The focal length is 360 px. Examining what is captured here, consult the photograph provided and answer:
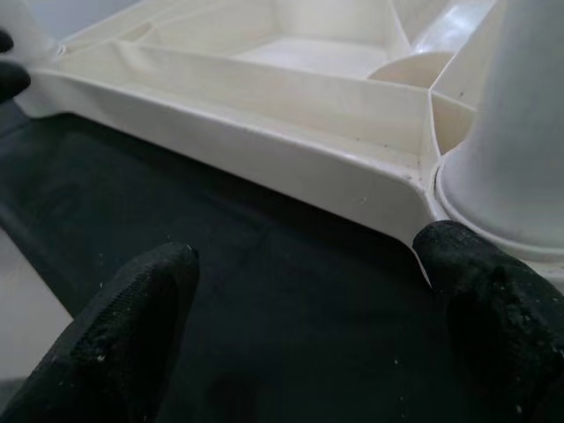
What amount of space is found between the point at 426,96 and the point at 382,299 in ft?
0.239

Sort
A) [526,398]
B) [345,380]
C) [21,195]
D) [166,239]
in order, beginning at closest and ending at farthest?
[526,398]
[345,380]
[166,239]
[21,195]

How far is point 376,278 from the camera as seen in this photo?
0.139 meters

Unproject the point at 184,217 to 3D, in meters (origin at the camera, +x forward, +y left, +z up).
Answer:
(0.181, 0.049, -0.005)

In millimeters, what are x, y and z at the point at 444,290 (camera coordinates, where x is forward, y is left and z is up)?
(81, -37, -19)

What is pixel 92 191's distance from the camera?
22.1cm

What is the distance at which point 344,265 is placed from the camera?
147 mm

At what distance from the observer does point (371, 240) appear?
152 millimetres

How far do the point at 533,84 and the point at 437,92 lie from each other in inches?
2.11

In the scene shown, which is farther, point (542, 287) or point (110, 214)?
point (110, 214)

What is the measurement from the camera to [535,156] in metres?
0.075

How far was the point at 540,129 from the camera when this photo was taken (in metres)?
0.071

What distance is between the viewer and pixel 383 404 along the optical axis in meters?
0.102

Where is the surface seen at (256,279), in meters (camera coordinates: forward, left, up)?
(0.152, 0.011, -0.031)

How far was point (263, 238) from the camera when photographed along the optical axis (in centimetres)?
16.9

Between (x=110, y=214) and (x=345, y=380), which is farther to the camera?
(x=110, y=214)

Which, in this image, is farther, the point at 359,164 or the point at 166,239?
the point at 166,239

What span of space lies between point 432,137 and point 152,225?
0.452 ft

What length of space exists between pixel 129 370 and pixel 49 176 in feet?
0.759

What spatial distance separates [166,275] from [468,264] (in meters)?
0.064

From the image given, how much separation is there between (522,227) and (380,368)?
2.36 inches

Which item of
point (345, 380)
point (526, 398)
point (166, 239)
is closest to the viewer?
point (526, 398)

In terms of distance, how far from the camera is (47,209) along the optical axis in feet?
0.722
